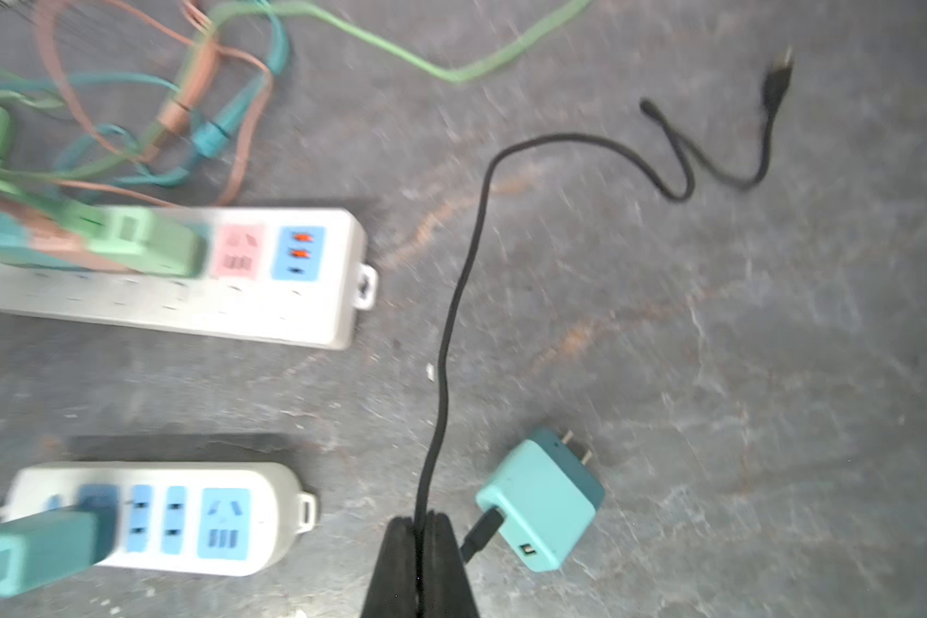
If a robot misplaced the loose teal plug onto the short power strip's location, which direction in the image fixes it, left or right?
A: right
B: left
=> A
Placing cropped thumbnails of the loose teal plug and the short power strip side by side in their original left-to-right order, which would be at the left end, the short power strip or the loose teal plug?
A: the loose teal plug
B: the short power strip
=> B
